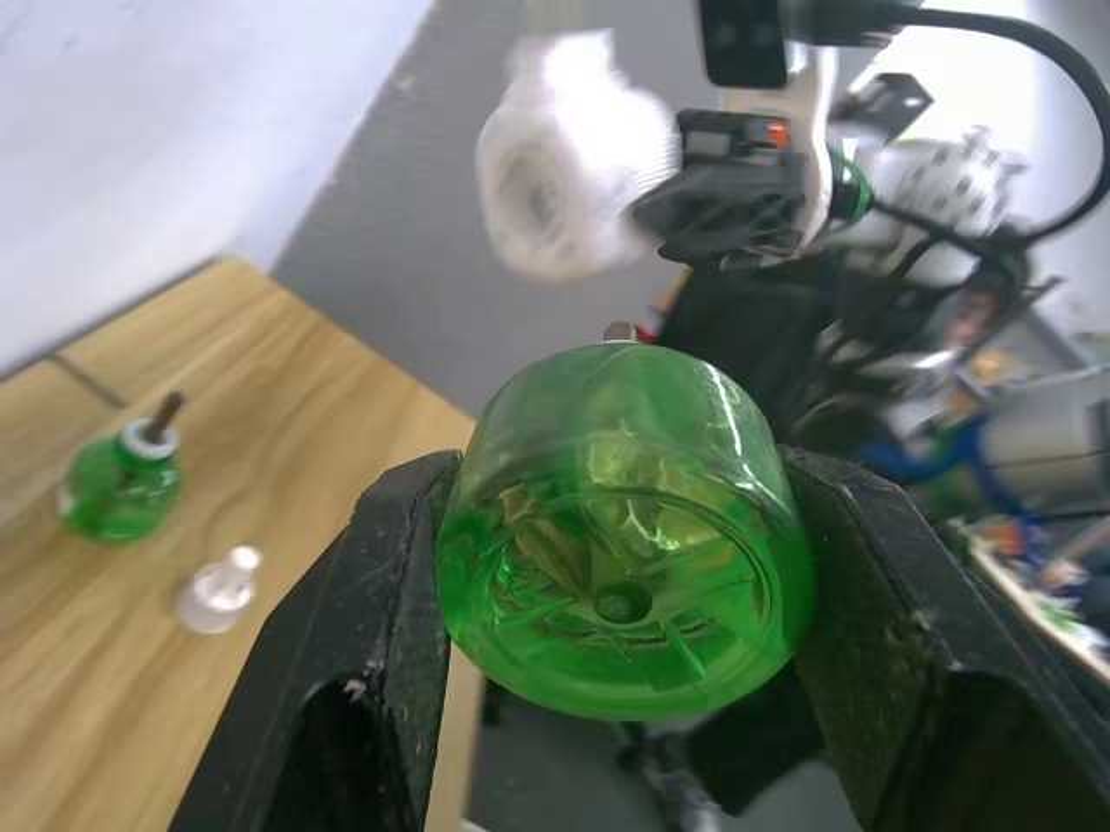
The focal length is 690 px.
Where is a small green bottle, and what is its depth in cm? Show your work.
Pixel: (122, 486)
Endpoints: (111, 438), (160, 520)
Span in pixels = √((160 − 111)² + (520 − 438)²) = 96 px
True span ≈ 4.4 cm
Depth = focal length × true span ÷ span in pixels = 690 × 4.4 ÷ 96 = 31.6 cm
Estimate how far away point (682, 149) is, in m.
0.230
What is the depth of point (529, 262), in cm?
22.7
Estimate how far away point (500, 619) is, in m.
0.085
